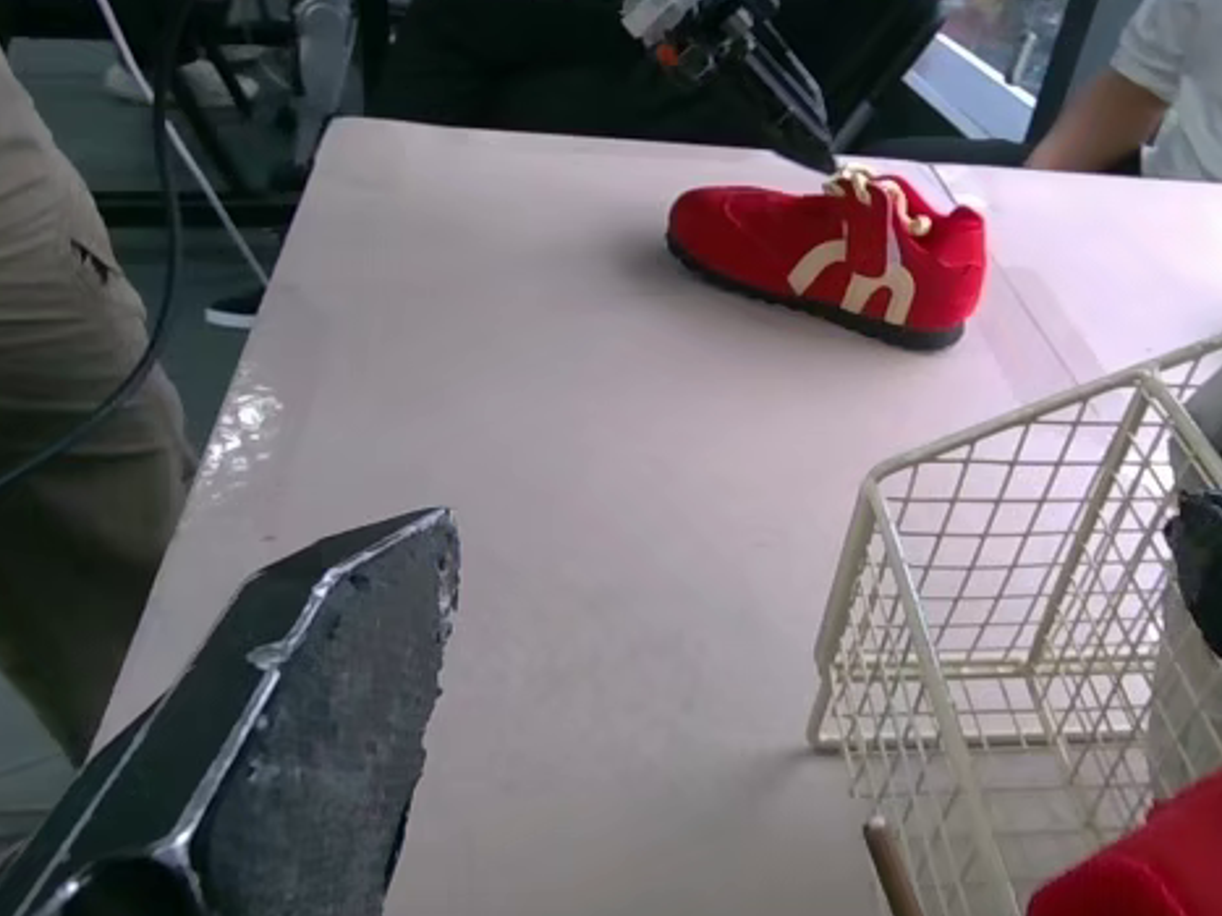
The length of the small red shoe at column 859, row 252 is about 15.0 cm.
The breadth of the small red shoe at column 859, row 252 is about 7.1 cm.
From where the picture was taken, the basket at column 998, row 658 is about 33.6 cm away.
